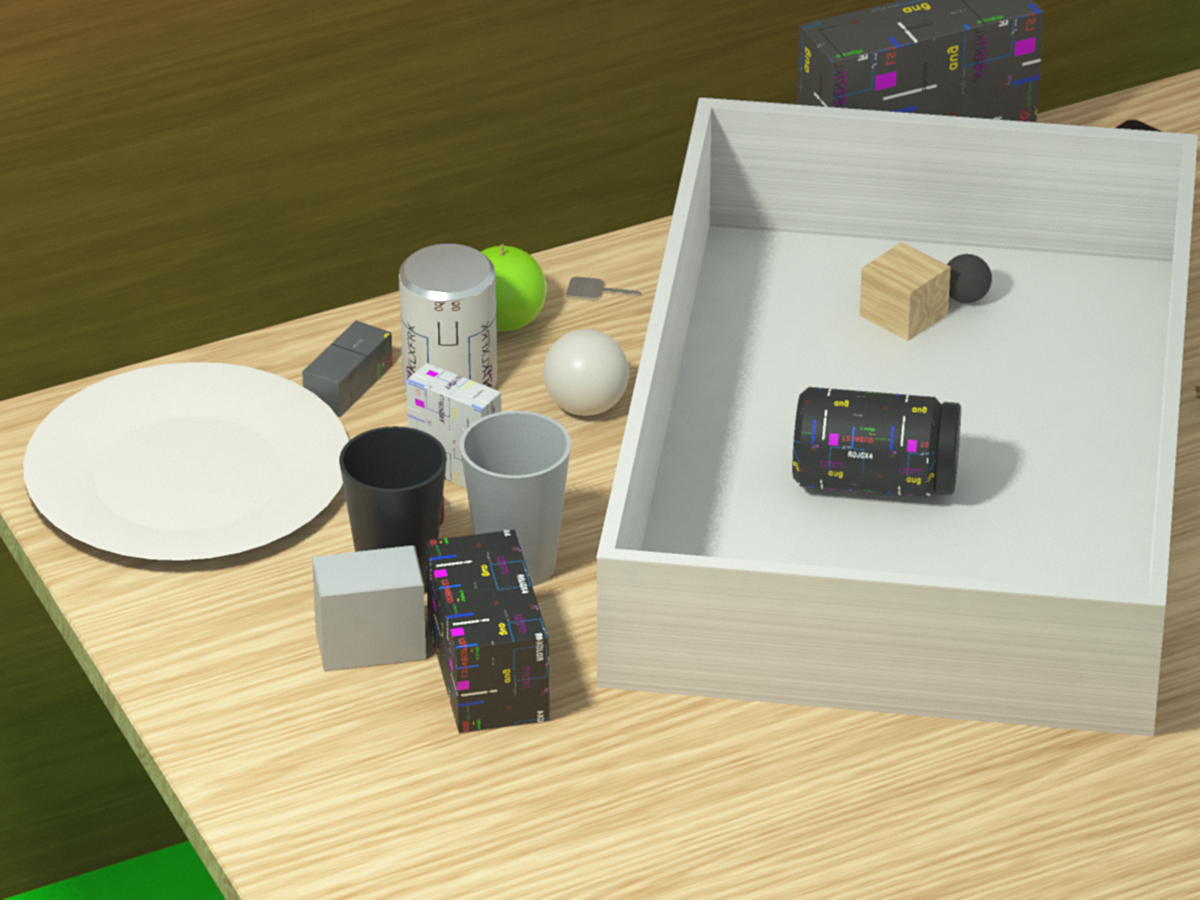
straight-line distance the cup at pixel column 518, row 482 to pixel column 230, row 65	0.71 m
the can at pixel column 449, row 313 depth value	3.61 m
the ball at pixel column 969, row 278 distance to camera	3.75 m
